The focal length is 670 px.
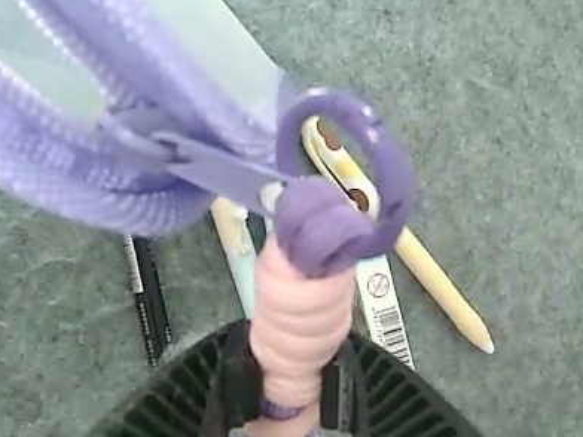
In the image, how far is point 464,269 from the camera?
30.7cm

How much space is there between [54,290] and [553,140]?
0.24m

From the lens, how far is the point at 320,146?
11.30 inches

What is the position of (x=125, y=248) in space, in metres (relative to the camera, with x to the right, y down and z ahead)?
(-0.065, 0.012, 0.270)

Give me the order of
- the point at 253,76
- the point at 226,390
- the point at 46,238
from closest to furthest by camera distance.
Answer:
the point at 226,390 → the point at 46,238 → the point at 253,76

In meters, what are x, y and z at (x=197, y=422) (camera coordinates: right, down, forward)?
(-0.014, 0.030, 0.101)

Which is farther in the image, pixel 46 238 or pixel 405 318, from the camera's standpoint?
pixel 405 318

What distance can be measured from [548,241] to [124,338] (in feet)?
0.66

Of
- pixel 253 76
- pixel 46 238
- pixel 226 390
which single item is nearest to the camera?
pixel 226 390

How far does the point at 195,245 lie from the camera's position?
278 millimetres

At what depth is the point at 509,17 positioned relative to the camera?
12.80 inches

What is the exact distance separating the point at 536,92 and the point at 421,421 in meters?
0.27

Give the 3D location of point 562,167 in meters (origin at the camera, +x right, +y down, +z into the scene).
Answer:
(0.135, -0.026, 0.325)

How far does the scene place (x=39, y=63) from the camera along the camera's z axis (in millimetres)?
267

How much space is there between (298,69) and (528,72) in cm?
11.8

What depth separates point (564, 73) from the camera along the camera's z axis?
331 millimetres

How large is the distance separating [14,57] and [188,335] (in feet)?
0.41

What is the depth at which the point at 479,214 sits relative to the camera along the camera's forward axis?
0.31 metres

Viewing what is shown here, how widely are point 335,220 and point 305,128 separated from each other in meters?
0.19

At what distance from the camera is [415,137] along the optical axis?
307 mm

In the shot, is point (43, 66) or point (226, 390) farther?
point (43, 66)

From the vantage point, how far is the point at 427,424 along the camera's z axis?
0.10 m

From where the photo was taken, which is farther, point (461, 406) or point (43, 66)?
point (461, 406)
